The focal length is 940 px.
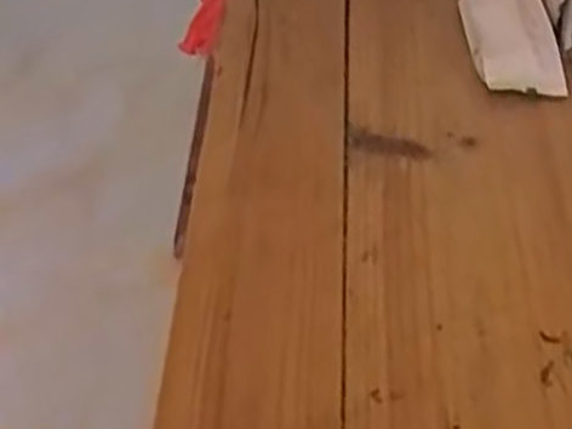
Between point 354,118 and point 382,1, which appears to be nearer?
point 354,118

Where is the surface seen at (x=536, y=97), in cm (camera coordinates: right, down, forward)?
(16.1, -7.5, 60.0)

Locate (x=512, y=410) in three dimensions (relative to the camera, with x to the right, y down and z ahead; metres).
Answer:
(0.104, 0.090, 0.429)

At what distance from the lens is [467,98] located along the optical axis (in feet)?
1.97

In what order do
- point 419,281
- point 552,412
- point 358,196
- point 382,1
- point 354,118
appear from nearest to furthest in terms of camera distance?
point 552,412 < point 419,281 < point 358,196 < point 354,118 < point 382,1

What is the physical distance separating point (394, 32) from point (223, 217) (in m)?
0.23

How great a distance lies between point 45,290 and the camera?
4.444 feet

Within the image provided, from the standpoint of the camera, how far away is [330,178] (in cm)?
54.3

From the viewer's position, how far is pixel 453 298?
473 mm

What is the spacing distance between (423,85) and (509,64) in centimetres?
5.7

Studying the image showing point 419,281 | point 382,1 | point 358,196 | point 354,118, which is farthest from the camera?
point 382,1

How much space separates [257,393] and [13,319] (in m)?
1.02

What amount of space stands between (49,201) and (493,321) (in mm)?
997

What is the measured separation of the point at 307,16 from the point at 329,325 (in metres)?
0.30

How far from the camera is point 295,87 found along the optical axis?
2.028 ft

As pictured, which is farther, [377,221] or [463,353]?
[377,221]

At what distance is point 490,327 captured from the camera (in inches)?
18.14

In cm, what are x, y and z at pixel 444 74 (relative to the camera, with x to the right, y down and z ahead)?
(10.5, -9.3, 62.2)

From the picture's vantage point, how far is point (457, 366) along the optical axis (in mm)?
447

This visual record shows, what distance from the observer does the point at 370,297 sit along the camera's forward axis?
48.1 cm

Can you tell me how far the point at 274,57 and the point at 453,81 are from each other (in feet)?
0.41

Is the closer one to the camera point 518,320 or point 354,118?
point 518,320

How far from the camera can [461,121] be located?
0.59 metres
